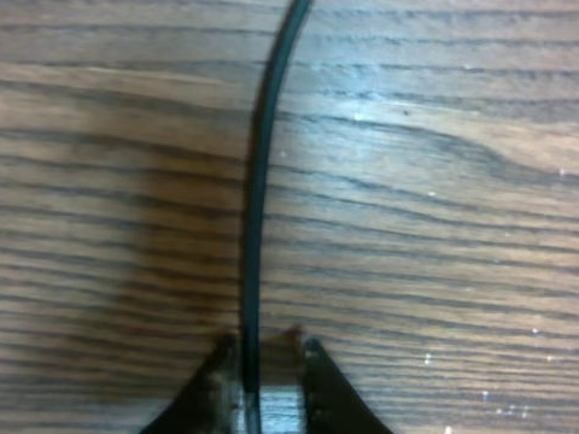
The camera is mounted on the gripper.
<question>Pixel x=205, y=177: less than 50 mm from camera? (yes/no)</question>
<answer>no</answer>
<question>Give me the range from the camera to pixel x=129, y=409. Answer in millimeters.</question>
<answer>95 mm</answer>
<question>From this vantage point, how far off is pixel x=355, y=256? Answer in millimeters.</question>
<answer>97 mm</answer>
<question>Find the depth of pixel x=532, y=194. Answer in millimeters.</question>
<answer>101 mm</answer>
